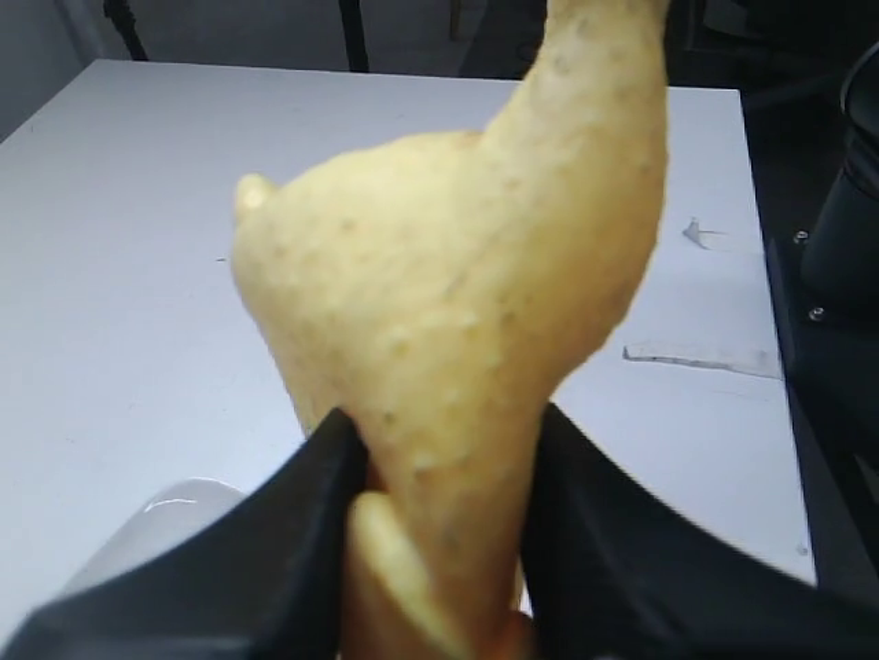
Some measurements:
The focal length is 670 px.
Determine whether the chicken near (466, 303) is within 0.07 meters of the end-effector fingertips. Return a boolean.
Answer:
true
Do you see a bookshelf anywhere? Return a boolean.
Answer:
false
